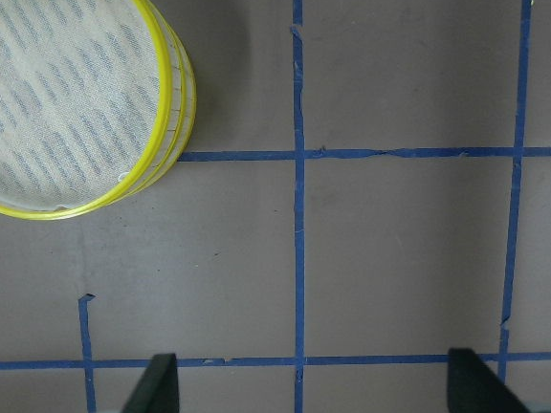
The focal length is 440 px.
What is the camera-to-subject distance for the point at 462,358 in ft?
0.450

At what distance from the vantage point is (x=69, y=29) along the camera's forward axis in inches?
14.60

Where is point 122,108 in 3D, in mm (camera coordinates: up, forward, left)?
(84, 382, 131)

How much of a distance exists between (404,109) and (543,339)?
1.030ft

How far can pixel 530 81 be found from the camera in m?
0.465

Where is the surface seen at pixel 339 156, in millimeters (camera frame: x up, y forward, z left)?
(54, 478, -68)

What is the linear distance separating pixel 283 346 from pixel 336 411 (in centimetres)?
10.3

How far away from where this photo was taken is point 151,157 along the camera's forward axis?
35.4 centimetres

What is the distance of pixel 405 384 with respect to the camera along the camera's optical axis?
20.57 inches

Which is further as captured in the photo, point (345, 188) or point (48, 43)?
point (345, 188)

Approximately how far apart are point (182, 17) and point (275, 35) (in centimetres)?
9.7

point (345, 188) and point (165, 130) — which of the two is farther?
point (345, 188)

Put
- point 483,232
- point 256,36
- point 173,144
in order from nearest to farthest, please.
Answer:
point 173,144
point 256,36
point 483,232

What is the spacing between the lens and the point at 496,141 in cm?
47.5

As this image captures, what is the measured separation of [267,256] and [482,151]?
0.259 metres

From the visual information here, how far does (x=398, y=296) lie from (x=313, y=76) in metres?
0.261

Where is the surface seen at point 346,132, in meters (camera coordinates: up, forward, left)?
(0.079, 0.473, -0.076)

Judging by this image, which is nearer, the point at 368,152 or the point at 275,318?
the point at 368,152

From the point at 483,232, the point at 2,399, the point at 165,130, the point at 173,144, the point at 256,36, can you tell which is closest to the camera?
the point at 165,130

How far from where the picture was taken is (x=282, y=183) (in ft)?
1.583

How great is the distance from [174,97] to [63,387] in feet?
1.243

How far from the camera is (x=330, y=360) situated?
20.38 inches

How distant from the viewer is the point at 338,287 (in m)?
0.503
